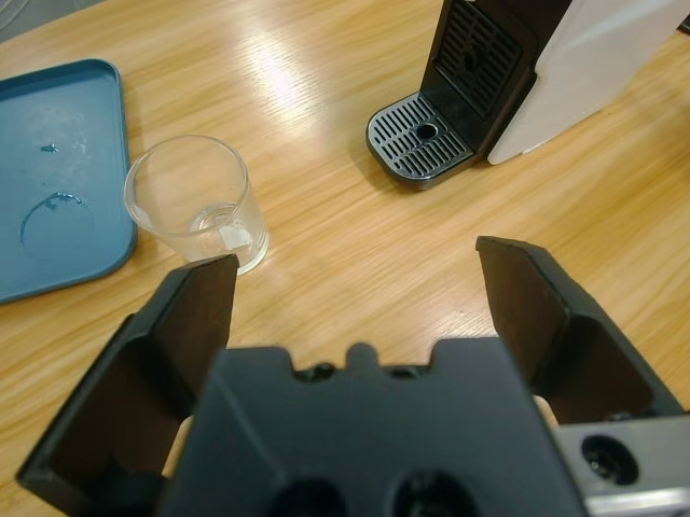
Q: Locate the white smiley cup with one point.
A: No white smiley cup in view
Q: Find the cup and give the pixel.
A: (199, 205)
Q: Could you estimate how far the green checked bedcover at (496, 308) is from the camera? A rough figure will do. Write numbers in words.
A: Not in frame
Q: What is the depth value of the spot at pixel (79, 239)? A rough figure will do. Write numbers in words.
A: Two hundred sixty-one millimetres
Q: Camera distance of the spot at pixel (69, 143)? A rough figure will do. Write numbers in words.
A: Two hundred eighty-nine millimetres
